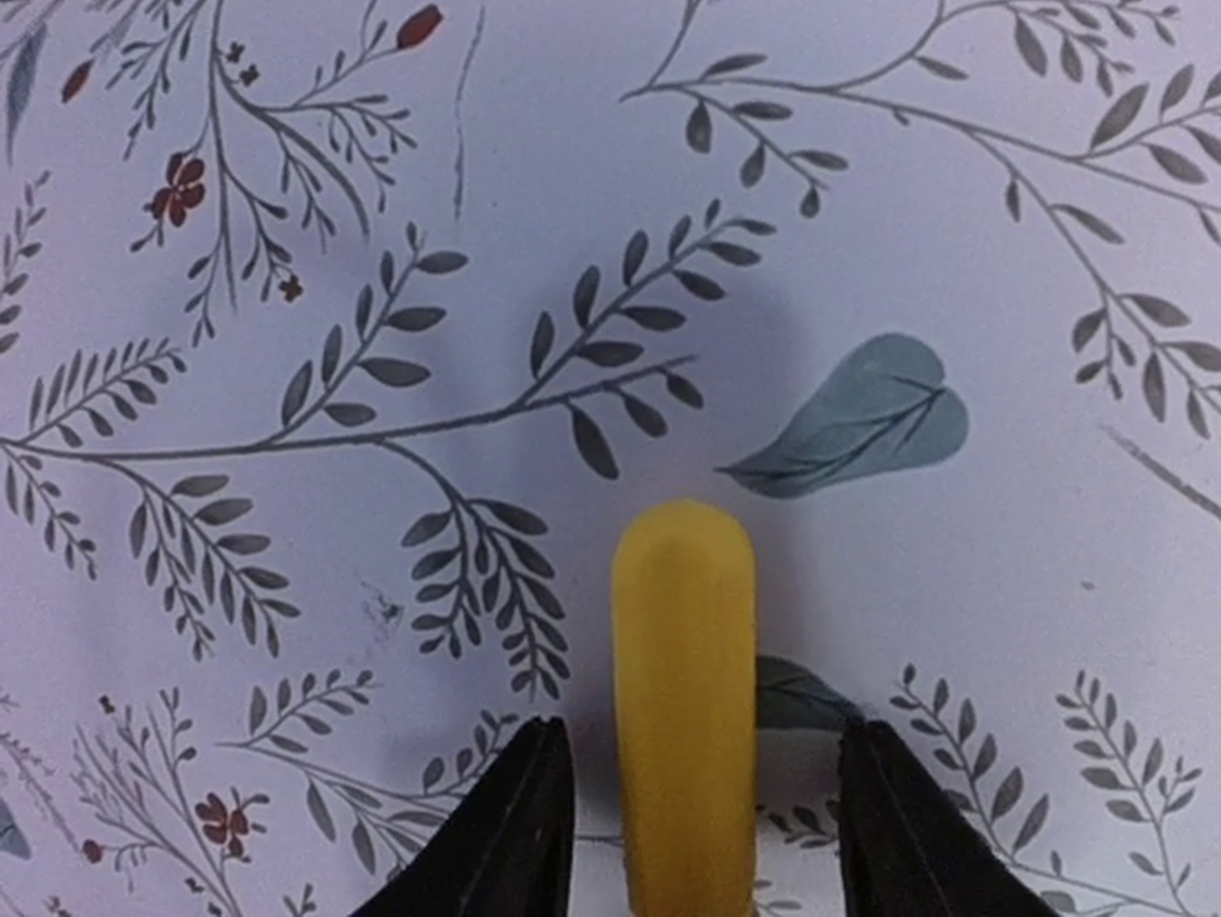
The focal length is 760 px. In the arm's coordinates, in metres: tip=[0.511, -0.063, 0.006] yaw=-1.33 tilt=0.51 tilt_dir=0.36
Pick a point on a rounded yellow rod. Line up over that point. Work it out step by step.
Rounded yellow rod: at (682, 609)
Where the gripper would land: (706, 756)
Gap right in the picture ≈ -0.003 m
Gap up in the picture ≈ 0.023 m
Picture right, in the arm's axes = (cos(yaw), sin(yaw)) = (cos(-1.33), sin(-1.33)) = (0.238, -0.971)
Picture up, in the arm's axes = (-sin(yaw), cos(yaw)) = (0.971, 0.238)
Move = gap right × picture right + gap up × picture up = -0.003 × (0.238, -0.971) + 0.023 × (0.971, 0.238) = (0.022, 0.008) m
Target = tip + move = (0.511, -0.063) + (0.022, 0.008) = (0.533, -0.055) m
Distance to move = √(0.022² + 0.008²) = 0.023 m
Lined up before the move (within 0.02 m)? 0.023 ≥ 0.02, so no
